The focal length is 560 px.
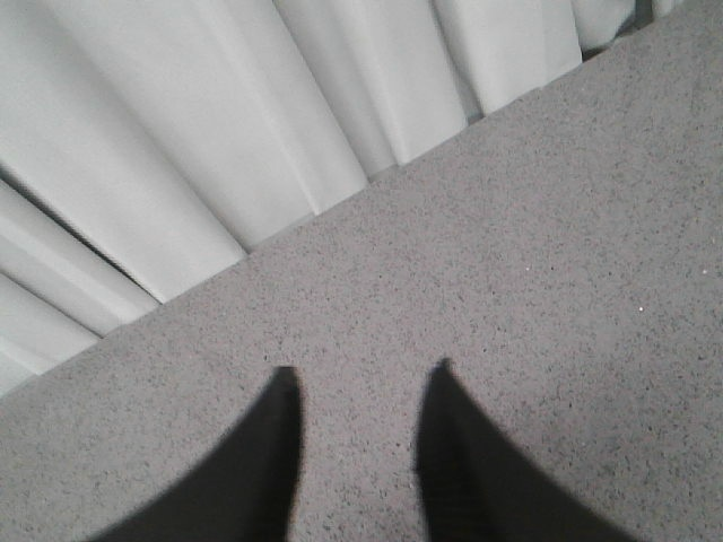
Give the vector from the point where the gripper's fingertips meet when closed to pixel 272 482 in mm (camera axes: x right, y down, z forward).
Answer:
(-12, -1, -41)

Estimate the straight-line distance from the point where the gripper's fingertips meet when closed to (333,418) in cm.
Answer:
36.9

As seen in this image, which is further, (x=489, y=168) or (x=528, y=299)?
(x=489, y=168)

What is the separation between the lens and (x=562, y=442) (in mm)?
405

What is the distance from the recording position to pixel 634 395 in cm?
41.0

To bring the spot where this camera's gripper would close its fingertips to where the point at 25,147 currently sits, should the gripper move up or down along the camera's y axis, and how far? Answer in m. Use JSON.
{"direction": "up", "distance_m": 0.111}

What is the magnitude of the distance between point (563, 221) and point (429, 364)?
0.183 meters

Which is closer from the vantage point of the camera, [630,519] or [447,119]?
[630,519]

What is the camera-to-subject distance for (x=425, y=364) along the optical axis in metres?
0.472

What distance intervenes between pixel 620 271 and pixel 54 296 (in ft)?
1.715

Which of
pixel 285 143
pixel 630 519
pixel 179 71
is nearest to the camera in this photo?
pixel 630 519

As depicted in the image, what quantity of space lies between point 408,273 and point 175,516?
0.473 meters

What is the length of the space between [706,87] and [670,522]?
41.9 cm

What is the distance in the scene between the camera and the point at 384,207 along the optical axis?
0.593 meters

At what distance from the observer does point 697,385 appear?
1.318 ft

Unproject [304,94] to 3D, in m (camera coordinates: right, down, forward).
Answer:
(-0.052, -0.139, 0.504)

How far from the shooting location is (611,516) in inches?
14.54

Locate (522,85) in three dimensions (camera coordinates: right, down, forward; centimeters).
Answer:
(17.7, -18.1, 62.0)

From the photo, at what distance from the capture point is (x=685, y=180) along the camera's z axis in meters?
0.506

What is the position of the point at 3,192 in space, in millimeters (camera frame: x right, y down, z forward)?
(-289, -45, 453)

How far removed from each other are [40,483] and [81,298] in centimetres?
17.2

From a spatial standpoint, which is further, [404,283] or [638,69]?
[638,69]

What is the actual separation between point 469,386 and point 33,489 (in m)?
0.405

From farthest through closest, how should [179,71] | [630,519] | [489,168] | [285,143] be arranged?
[489,168] > [285,143] > [179,71] > [630,519]

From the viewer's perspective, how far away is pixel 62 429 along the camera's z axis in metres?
0.541

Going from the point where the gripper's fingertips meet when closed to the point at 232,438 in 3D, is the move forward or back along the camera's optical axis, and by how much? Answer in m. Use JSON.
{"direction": "back", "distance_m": 0.033}

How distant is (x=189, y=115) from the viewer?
505 millimetres
